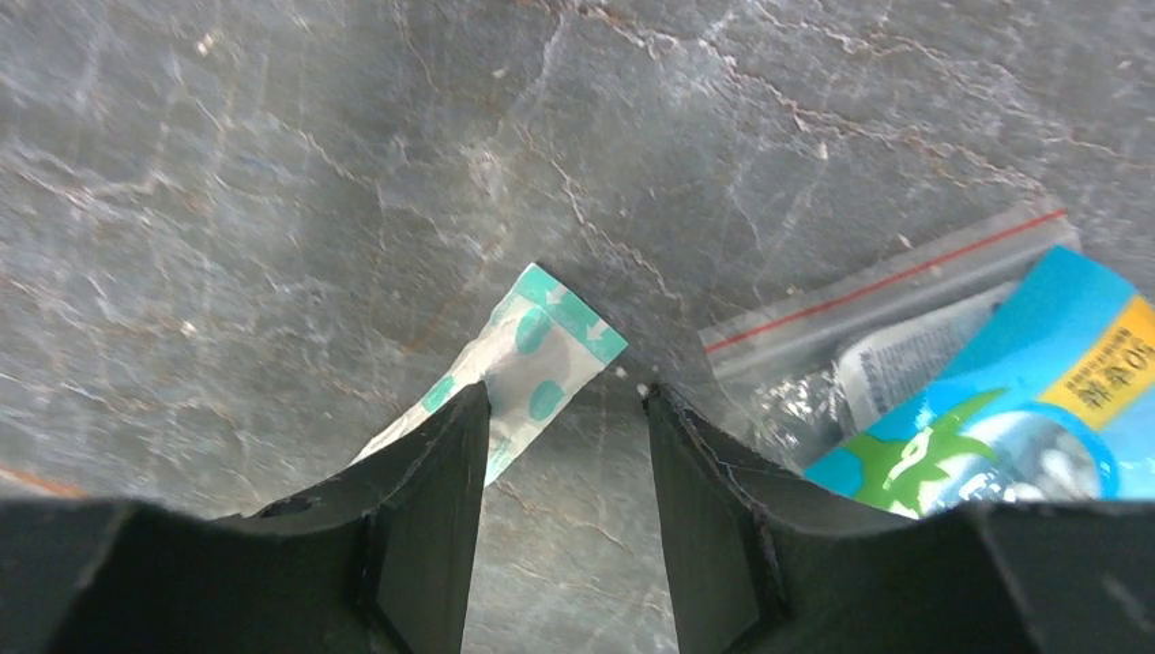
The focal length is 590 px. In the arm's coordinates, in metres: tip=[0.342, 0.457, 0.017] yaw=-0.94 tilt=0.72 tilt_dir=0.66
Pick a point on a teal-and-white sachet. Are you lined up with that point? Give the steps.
Teal-and-white sachet: at (546, 344)
Going straight down, the gripper lands at: (568, 391)
Gap right in the picture ≈ -0.005 m
Gap up in the picture ≈ 0.014 m
Picture right, in the arm's axes = (cos(yaw), sin(yaw)) = (cos(-0.94), sin(-0.94)) = (0.590, -0.808)
Picture up, in the arm's axes = (-sin(yaw), cos(yaw)) = (0.808, 0.590)
Move = gap right × picture right + gap up × picture up = -0.005 × (0.590, -0.808) + 0.014 × (0.808, 0.590) = (0.008, 0.012) m
New position = tip + move = (0.342, 0.457) + (0.008, 0.012) = (0.350, 0.469) m
Distance to move = √(0.008² + 0.012²) = 0.014 m
Lined up (within 0.02 m)? 0.014 < 0.02, so yes
